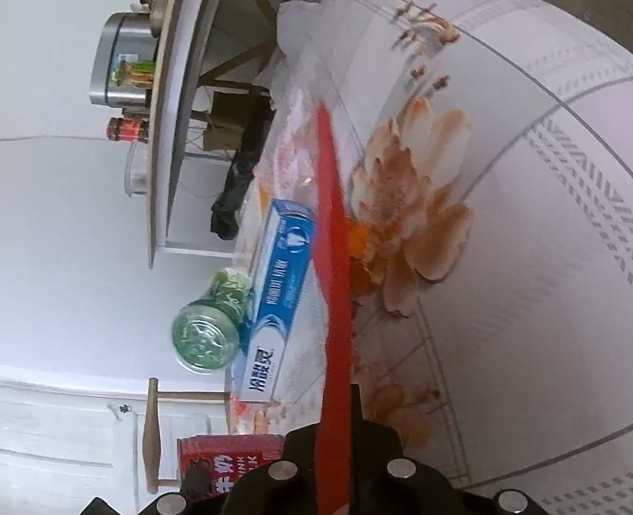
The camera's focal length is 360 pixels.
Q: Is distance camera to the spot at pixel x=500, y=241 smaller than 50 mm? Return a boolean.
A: false
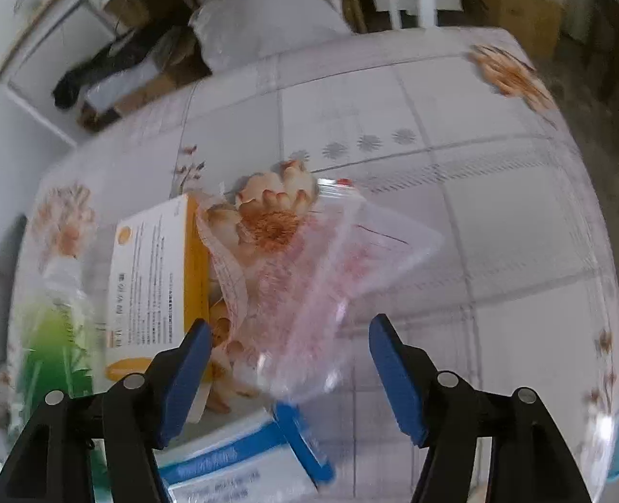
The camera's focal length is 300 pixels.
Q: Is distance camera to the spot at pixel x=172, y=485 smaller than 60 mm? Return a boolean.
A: false
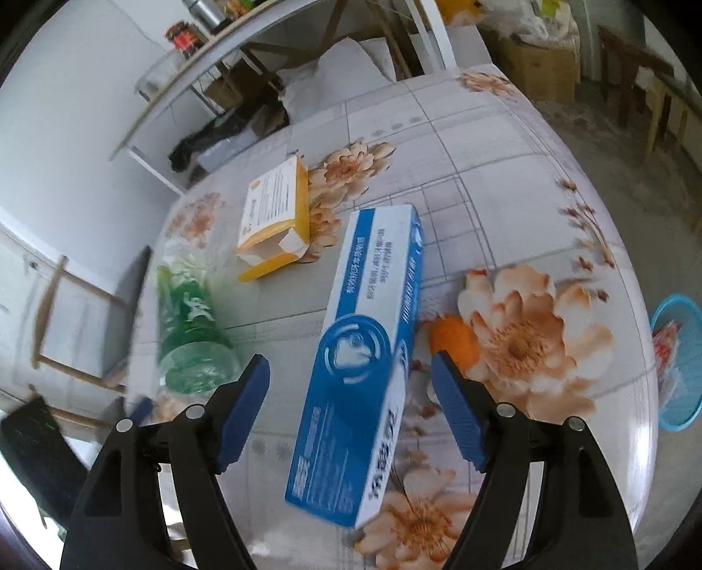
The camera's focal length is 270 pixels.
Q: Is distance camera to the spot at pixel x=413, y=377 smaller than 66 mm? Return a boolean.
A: false
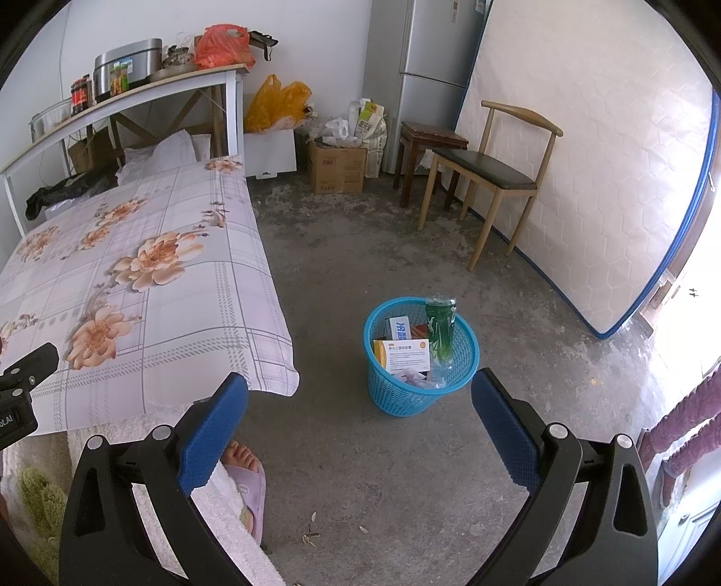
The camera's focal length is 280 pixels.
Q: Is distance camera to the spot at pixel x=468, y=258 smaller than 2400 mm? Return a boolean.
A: true
